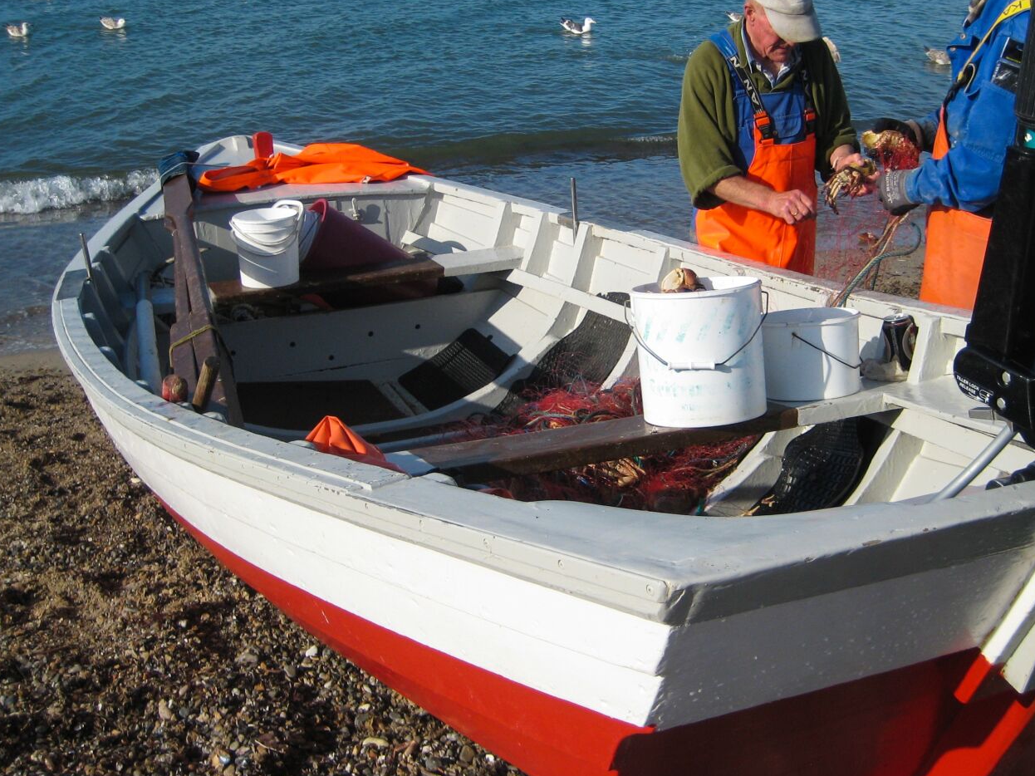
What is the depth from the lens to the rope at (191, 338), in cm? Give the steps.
Edge pixels: (169, 359), (214, 326)
Actual size parallel to the image plane ≈ 20.5 cm
Size in pixels = √((214 − 169)² + (359 − 326)²) = 56 px
Focal length ≈ 1060 px
Depth = focal length × actual size / size in pixels = 1060 × 20.5 / 56 = 388.0 cm
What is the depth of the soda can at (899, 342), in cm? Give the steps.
Edge pixels: (911, 315), (900, 369)
Actual size parallel to the image plane ≈ 19.2 cm
Size in pixels = √((911 − 900)² + (369 − 315)²) = 55 px
Depth = focal length × actual size / size in pixels = 1060 × 19.2 / 55 = 370.0 cm
